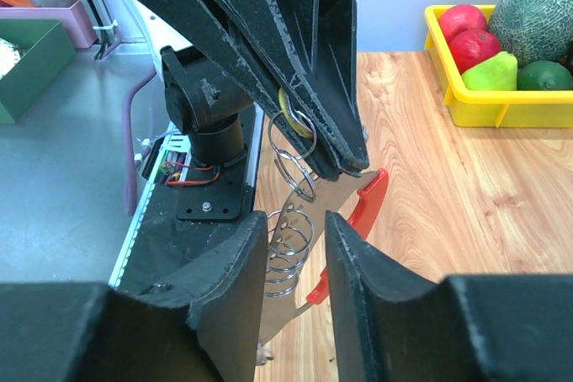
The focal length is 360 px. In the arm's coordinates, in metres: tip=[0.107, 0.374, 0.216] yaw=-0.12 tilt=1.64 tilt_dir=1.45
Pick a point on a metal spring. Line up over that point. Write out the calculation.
Metal spring: pixel (289, 255)
Spot straight below the gripper: (285, 234)
Error right in the picture ~ 0.000 m
Error up in the picture ~ -0.002 m
Picture right, in the arm's axes = (cos(yaw), sin(yaw)) = (cos(-0.12), sin(-0.12)) = (0.993, -0.120)
Picture up, in the arm's axes = (-sin(yaw), cos(yaw)) = (0.120, 0.993)
Move = error right * picture right + error up * picture up = 0.000 * (0.993, -0.120) + (-0.002) * (0.120, 0.993) = (0.000, -0.002) m
Goal = tip + move = (0.107, 0.374) + (0.000, -0.002) = (0.107, 0.372) m
Distance to move = sqrt(0.000**2 + (-0.002)**2) = 0.002 m
Lined up before moving (within 0.02 m)? 0.002 < 0.02, so yes
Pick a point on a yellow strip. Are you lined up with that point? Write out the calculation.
Yellow strip: pixel (299, 129)
Spot straight below the gripper: (285, 234)
Error right in the picture ~ 0.007 m
Error up in the picture ~ 0.011 m
Picture right, in the arm's axes = (cos(yaw), sin(yaw)) = (cos(-0.12), sin(-0.12)) = (0.993, -0.120)
Picture up, in the arm's axes = (-sin(yaw), cos(yaw)) = (0.120, 0.993)
Move = error right * picture right + error up * picture up = 0.007 * (0.993, -0.120) + 0.011 * (0.120, 0.993) = (0.008, 0.010) m
Goal = tip + move = (0.107, 0.374) + (0.008, 0.010) = (0.115, 0.384) m
Distance to move = sqrt(0.008**2 + 0.010**2) = 0.013 m
Lined up (within 0.02 m)? 0.013 < 0.02, so yes
